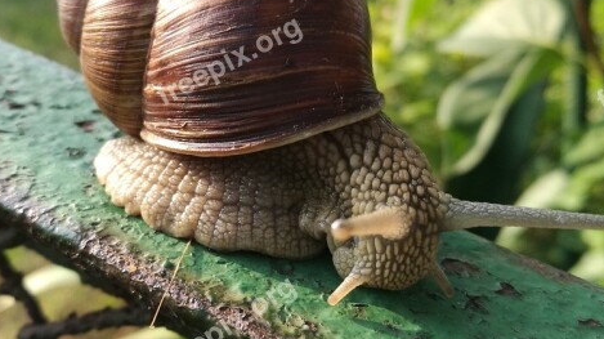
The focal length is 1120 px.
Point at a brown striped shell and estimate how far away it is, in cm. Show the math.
Pixel: (220, 35)
Edges: (61, 17), (370, 53)
Apparent span = sqrt((370 - 61)^2 + (53 - 17)^2) = 311 px
True span ≈ 4.0 cm
Depth = focal length * true span / apparent span = 1120 * 4.0 / 311 = 14.4 cm
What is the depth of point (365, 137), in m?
0.146
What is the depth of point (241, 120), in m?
0.142
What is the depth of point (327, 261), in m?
0.141
